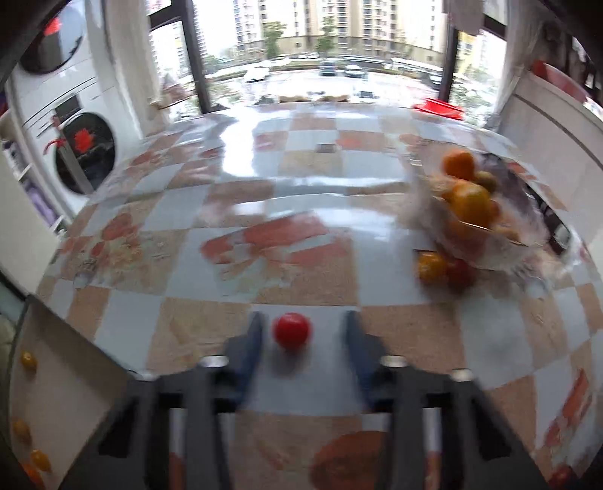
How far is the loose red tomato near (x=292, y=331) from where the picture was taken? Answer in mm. 111
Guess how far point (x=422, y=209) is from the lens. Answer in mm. 143
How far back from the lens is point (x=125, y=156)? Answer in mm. 320
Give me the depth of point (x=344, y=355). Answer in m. 0.116
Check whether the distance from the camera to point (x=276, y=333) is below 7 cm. No.
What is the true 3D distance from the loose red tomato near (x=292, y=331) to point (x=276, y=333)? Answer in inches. 0.4
